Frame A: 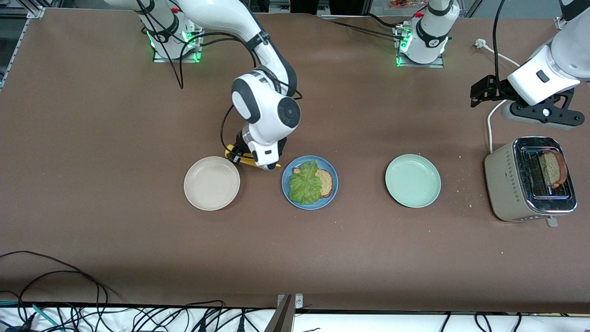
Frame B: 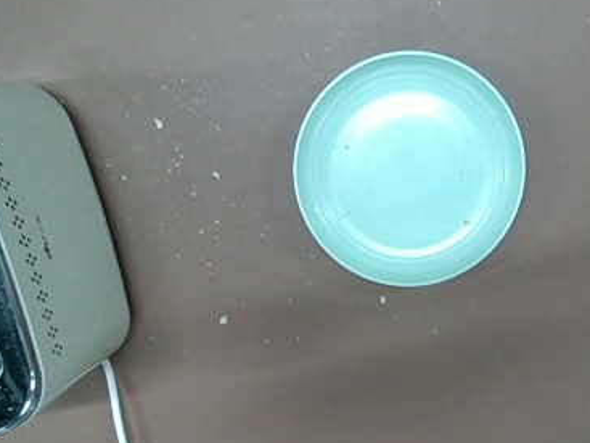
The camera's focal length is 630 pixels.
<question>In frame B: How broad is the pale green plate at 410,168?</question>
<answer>20.1 cm, roughly.</answer>
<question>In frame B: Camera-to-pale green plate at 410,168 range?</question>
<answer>Estimated at 55.0 cm.</answer>
